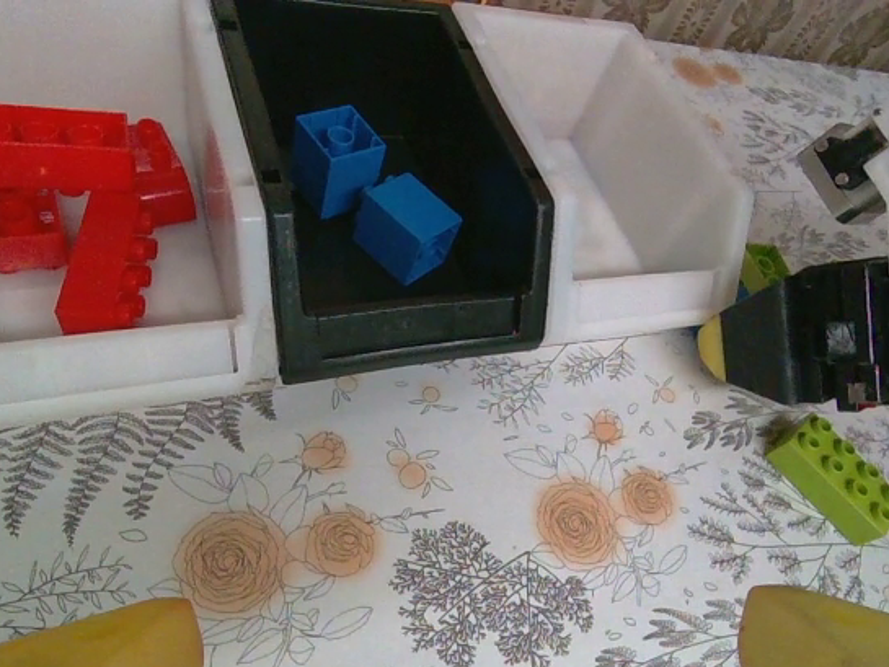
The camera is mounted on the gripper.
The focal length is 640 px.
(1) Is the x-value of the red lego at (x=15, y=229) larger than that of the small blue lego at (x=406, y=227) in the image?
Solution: no
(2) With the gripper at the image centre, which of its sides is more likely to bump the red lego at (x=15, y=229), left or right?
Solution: left
